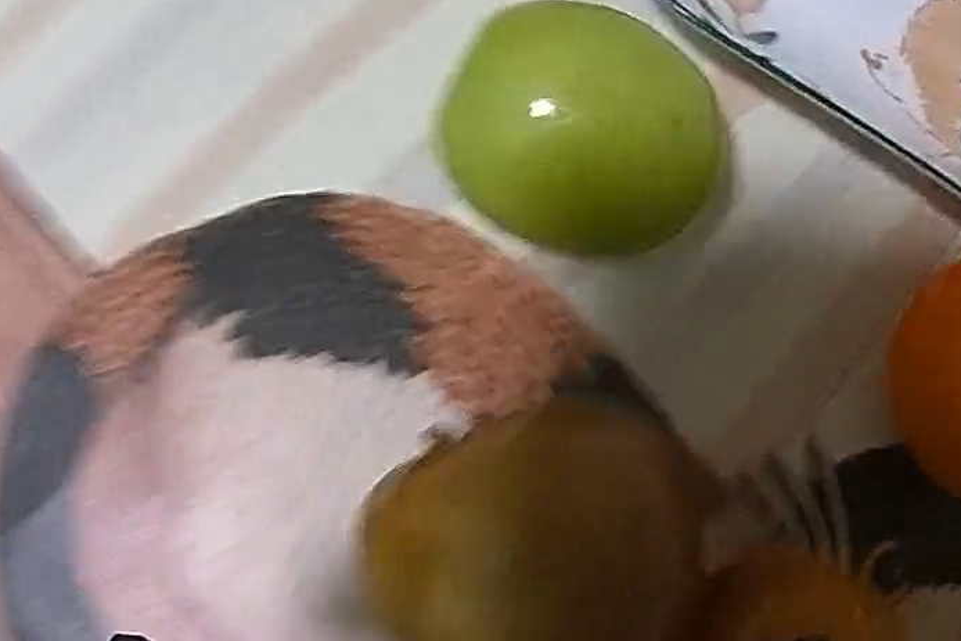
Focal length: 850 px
The empty patterned oval plate vs the green apple, which is nearer the lens?
The green apple.
With the gripper opened to 4 cm, will the green apple fit between the fingers? Write 1 for yes and 0 for no.
0
which of the calico cat-shaped mat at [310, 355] and the brownish-green fruit does the camera see from farther away
The calico cat-shaped mat.
